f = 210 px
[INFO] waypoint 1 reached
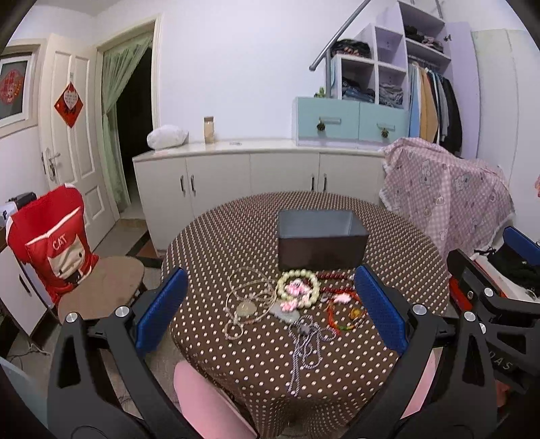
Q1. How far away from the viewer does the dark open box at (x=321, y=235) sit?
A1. ~29.2 centimetres.

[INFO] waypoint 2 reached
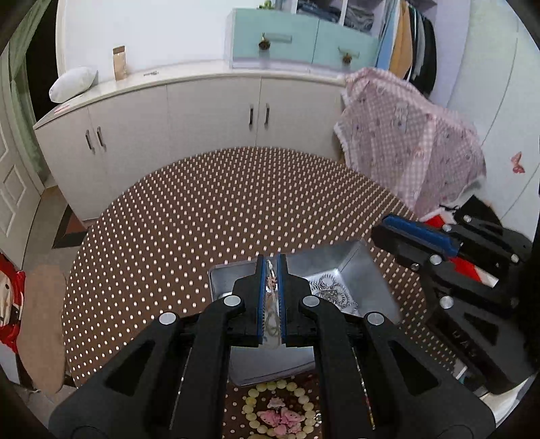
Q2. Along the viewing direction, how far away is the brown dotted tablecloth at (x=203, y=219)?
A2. ~26.4 centimetres.

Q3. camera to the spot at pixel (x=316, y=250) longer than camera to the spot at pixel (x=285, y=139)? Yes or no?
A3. No.

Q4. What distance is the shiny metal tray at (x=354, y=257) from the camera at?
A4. ~19.3 centimetres.

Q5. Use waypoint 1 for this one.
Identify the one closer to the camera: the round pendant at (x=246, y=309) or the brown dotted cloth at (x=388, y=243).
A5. The round pendant.

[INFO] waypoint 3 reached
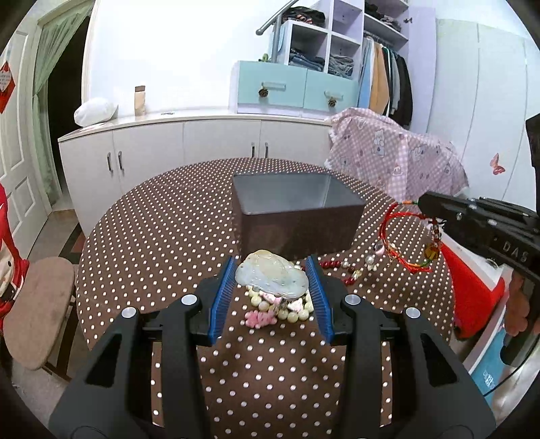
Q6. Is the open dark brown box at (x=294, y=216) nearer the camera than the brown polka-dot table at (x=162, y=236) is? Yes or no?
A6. Yes.

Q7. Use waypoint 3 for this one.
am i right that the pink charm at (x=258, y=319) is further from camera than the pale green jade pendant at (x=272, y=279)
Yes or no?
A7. Yes.

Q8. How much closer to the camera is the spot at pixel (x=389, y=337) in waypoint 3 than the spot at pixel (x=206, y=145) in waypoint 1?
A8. 123.2 centimetres.

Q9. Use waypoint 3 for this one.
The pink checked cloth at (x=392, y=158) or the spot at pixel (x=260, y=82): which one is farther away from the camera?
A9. The spot at pixel (x=260, y=82).

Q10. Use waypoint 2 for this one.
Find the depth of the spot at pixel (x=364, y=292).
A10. ~17.9 centimetres.

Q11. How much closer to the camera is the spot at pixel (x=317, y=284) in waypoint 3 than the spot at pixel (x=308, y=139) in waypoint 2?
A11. 89.3 centimetres.

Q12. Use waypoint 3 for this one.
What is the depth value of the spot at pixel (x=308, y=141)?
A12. ~106.4 centimetres.

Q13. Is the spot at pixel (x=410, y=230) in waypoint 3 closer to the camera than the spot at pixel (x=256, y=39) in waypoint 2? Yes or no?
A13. Yes.

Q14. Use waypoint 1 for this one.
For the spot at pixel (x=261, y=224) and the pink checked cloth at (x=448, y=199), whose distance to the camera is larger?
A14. The pink checked cloth at (x=448, y=199).

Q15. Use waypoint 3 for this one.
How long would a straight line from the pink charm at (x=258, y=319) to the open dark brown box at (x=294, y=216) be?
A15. ~9.9 centimetres.

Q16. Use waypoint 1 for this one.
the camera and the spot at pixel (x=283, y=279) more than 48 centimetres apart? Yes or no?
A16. No.

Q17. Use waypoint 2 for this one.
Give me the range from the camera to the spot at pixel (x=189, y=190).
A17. ~29.4 centimetres.

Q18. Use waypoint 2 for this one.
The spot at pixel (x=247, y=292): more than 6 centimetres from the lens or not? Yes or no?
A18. Yes.

